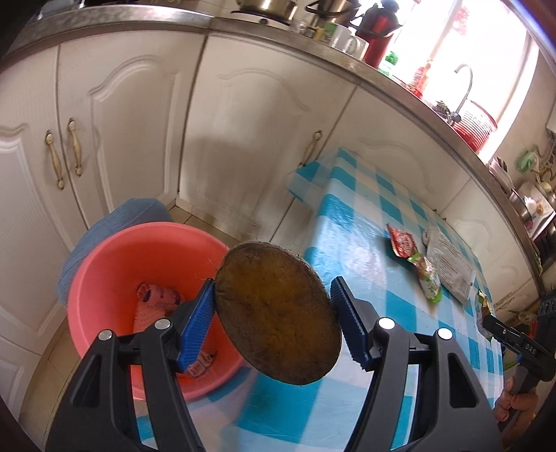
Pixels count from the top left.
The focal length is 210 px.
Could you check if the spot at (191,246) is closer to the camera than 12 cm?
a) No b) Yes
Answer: a)
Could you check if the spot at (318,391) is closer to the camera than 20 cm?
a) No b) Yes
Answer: b)
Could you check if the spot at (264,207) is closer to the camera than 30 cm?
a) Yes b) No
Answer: b)
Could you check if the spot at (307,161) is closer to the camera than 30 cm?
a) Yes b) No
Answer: b)
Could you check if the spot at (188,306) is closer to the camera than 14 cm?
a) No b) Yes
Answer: b)
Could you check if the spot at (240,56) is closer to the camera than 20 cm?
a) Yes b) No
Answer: b)
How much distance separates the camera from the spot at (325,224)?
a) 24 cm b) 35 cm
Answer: a)
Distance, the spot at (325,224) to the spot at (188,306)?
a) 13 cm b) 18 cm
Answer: b)
